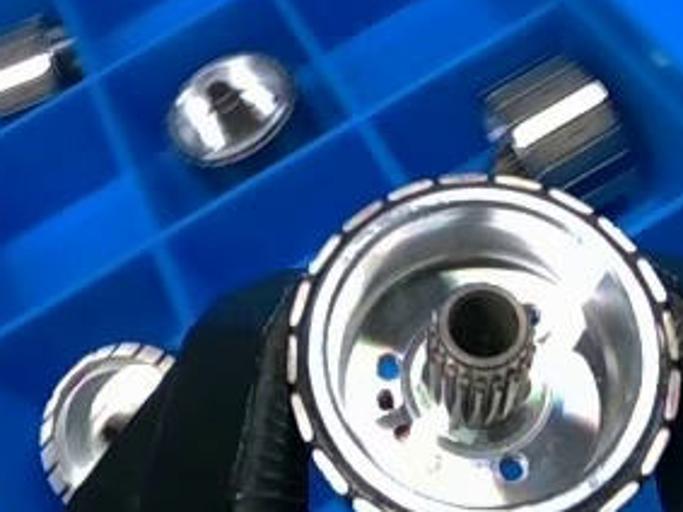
How far is point 459,363 from me, looking through this camera? 3 inches
Any idea how far point 372,462 is from point 433,15? 8 inches
Compare the depth of point 609,390 and point 433,15. Which is farther? point 433,15
I'm wondering how far point 459,363 is from point 165,409. 1 inch
Distance of point 208,368 from the lens? 3 inches
